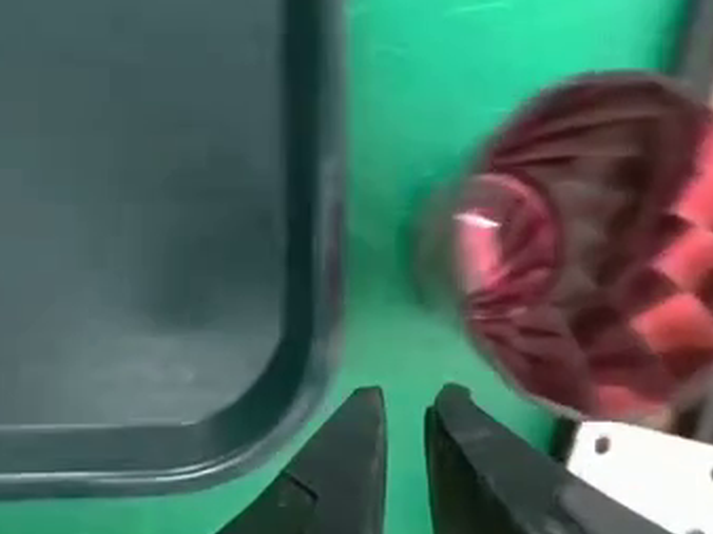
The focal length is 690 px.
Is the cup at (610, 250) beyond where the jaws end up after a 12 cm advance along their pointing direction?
Yes.

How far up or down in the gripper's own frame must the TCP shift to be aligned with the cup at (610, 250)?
Down: 2.4 cm.

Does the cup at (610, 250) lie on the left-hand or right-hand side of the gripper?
Right.

